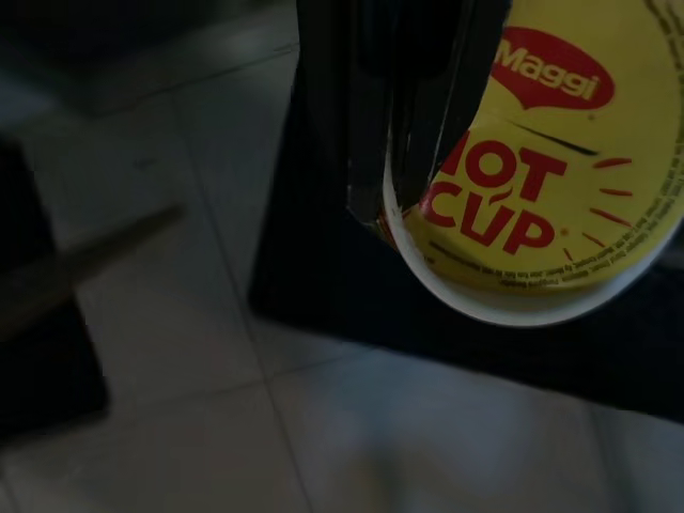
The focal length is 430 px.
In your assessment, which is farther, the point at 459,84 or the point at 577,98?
the point at 577,98

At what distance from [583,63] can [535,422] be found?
0.959 metres

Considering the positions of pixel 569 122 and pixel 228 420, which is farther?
pixel 228 420

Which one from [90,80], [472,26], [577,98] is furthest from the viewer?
[90,80]

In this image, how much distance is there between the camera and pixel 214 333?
0.885 meters

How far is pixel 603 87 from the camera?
11.4 cm

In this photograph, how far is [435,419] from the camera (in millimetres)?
916

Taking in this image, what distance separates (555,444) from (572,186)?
98.5 centimetres

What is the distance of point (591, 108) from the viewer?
0.383ft

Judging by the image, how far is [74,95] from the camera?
865 mm

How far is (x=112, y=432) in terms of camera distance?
0.907 m

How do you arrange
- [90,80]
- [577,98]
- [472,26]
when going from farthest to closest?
1. [90,80]
2. [577,98]
3. [472,26]

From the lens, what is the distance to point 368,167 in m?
0.079

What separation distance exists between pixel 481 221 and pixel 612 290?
0.041 meters

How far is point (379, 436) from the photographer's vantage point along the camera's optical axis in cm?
92.3

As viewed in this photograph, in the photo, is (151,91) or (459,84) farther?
(151,91)

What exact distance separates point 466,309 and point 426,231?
0.027 meters

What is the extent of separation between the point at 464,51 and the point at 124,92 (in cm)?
100.2

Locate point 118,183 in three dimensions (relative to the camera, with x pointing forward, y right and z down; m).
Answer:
(0.877, -0.478, -0.174)

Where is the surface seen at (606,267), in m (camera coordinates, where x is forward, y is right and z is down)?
(0.120, 0.075, 0.001)

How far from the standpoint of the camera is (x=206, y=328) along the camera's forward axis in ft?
2.900

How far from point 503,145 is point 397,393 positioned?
84.8cm

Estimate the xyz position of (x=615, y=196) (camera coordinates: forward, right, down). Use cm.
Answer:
(12.0, 7.8, -2.0)
